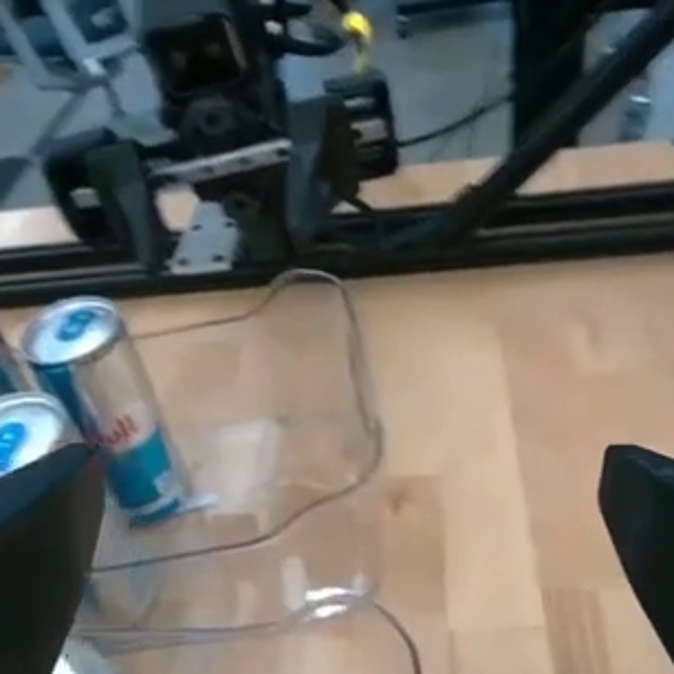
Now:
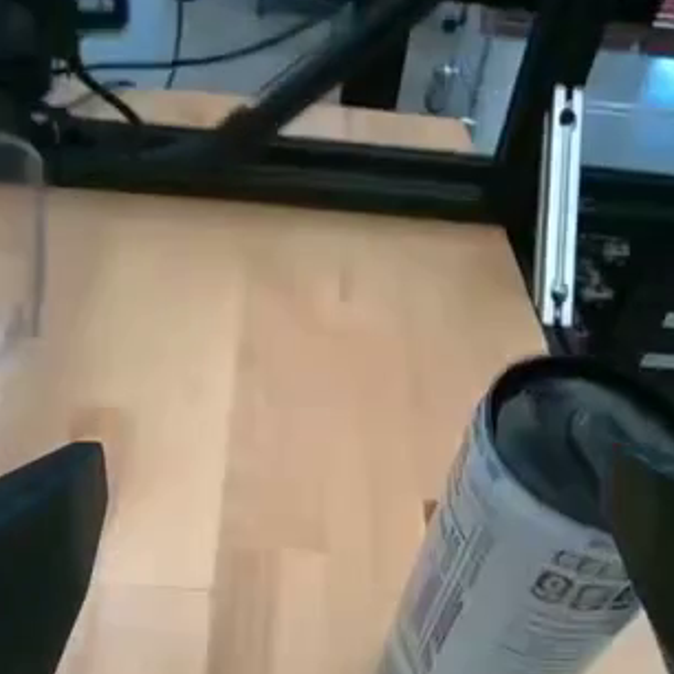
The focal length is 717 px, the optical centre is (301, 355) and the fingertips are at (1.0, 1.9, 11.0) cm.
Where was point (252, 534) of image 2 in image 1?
[567, 574]
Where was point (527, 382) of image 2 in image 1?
out of view
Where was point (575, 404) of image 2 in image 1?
out of view
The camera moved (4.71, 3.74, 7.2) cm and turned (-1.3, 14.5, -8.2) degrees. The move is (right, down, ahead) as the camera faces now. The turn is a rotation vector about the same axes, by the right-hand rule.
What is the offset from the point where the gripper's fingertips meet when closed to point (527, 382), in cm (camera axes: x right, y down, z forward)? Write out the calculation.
Match in image 1: out of view, so can't triangulate
Estimated depth ~ 17.7 cm
Right of the camera = (x - centre x) * depth / focal length = (527 - 301) * 17.7 / 717 = 5.6 cm
Down from the camera = (y - centre y) * depth / focal length = (382 - 355) * 17.7 / 717 = 0.7 cm
From the fingertips = (right, down, depth) - fingertips = (5.6, 0.7, 17.7) - (1.0, 1.9, 11.0) = (4.6, -1.2, 6.7) cm
Between the fingers? no
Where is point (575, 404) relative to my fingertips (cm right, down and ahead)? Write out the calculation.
Match in image 1: out of view, so can't triangulate
Estimated depth ~ 17.2 cm
Right of the camera = (x - centre x) * depth / focal length = (575 - 301) * 17.2 / 717 = 6.6 cm
Down from the camera = (y - centre y) * depth / focal length = (404 - 355) * 17.2 / 717 = 1.2 cm
From the fingertips = (right, down, depth) - fingertips = (6.6, 1.2, 17.2) - (1.0, 1.9, 11.0) = (5.6, -0.7, 6.2) cm
Between the fingers? no
